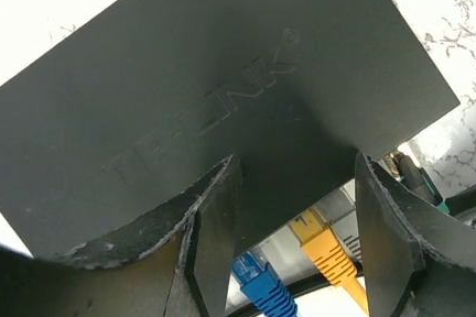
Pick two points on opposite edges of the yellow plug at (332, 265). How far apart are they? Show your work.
Actual size ≈ 1.1 cm
Edge pixels: (322, 273), (346, 255)
Apparent size = √((346 - 322)² + (273 - 255)²) = 30 px
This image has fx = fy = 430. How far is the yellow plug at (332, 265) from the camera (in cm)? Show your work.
Distance from the camera = focal length · actual size / apparent size = 430 · 1.1 / 30 = 15.8 cm
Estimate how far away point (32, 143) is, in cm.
15.3
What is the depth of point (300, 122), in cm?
15.3
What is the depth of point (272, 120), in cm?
15.3
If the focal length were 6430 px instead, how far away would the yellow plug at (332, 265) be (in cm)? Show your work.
Distance from the camera = focal length · actual size / apparent size = 6430 · 1.1 / 30 = 235.8 cm
